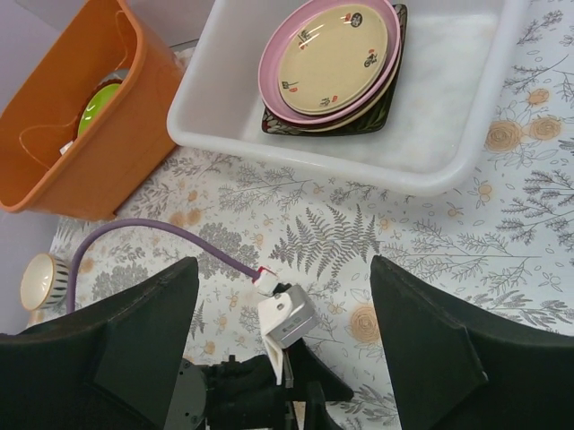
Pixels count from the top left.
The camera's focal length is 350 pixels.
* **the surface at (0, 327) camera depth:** 0.74 m
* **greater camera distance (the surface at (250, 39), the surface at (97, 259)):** the surface at (97, 259)
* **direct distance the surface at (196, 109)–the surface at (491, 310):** 0.45 m
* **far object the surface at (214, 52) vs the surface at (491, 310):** the surface at (214, 52)
